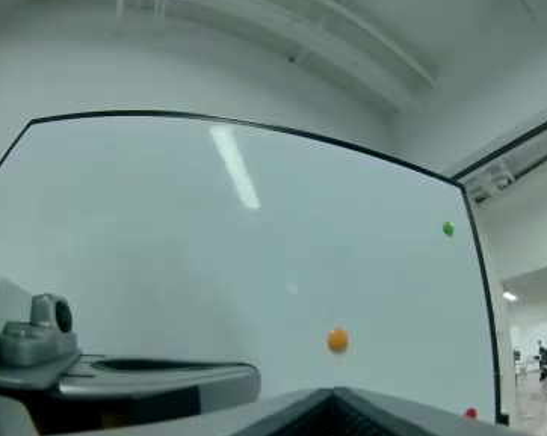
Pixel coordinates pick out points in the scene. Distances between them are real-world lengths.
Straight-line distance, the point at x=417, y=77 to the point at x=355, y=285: 219.8 cm.
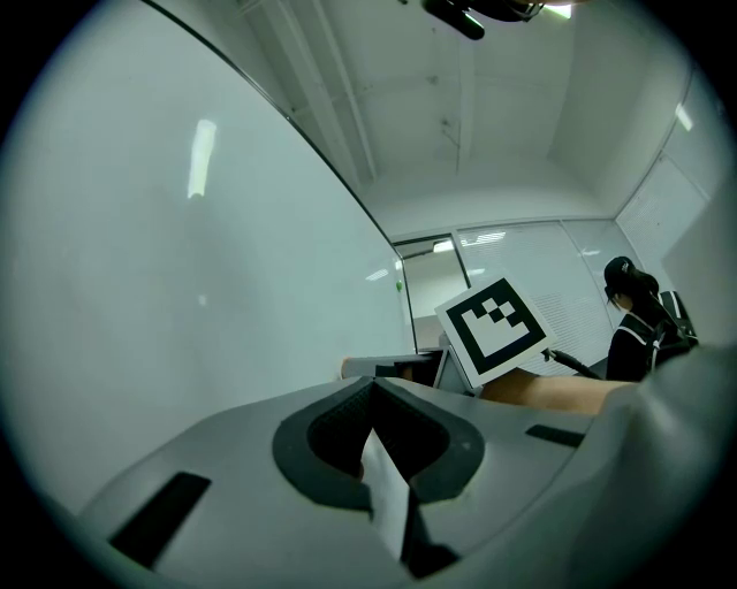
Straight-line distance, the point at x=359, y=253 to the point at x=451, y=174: 207.8 cm.
